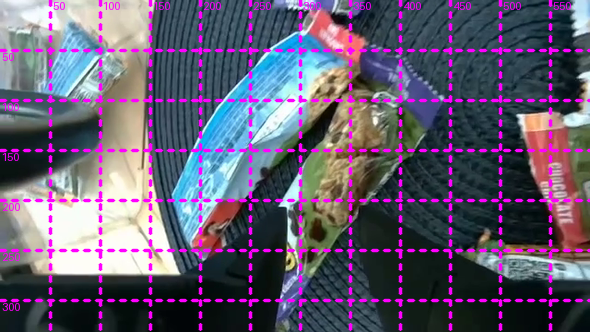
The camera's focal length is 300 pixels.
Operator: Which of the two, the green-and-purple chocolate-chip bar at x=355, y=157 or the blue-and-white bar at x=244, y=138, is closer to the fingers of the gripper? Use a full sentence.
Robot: The hand is nearer to either the green-and-purple chocolate-chip bar at x=355, y=157 or the blue-and-white bar at x=244, y=138, and that one is the green-and-purple chocolate-chip bar.
